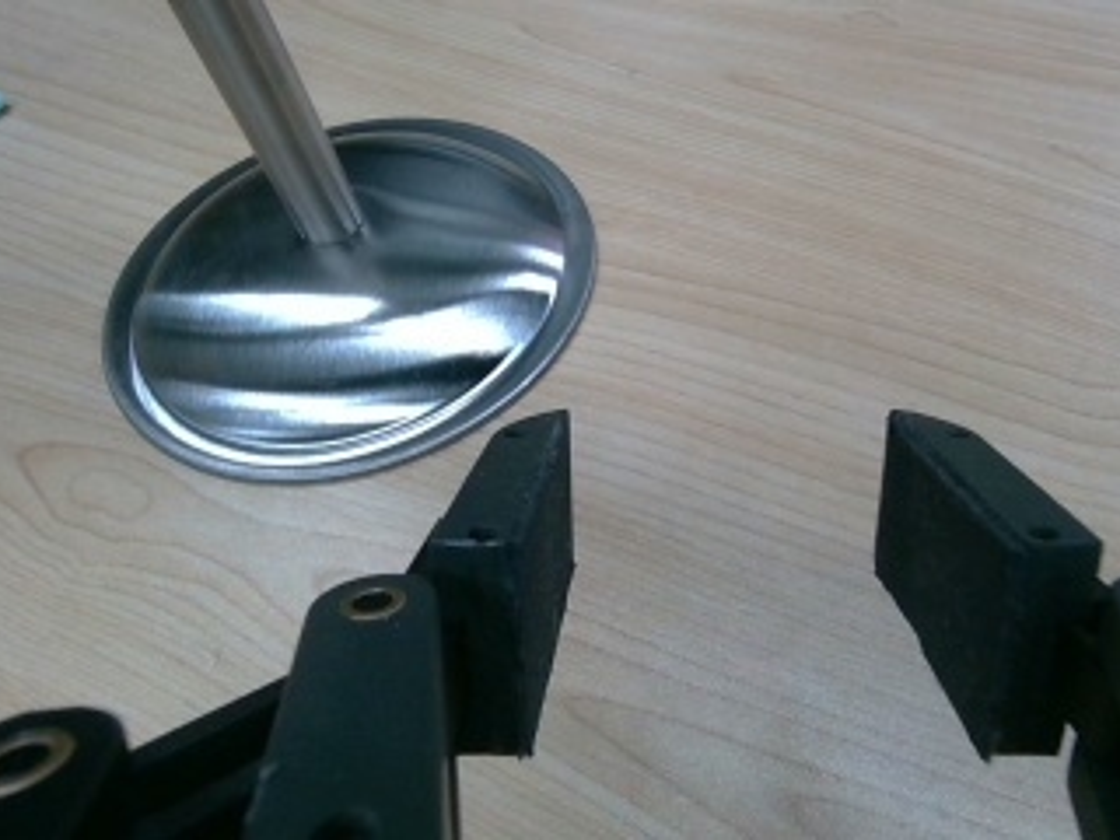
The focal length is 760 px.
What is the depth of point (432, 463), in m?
0.20
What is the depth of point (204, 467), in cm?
19.6
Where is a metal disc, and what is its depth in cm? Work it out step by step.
Location: (306, 358)
Endpoints: (110, 384), (590, 218)
Apparent size = √((590 - 110)² + (384 - 218)²) = 508 px
True size ≈ 14.5 cm
Distance from the camera = focal length × true size / apparent size = 760 × 14.5 / 508 = 21.7 cm
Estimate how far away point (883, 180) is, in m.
0.25
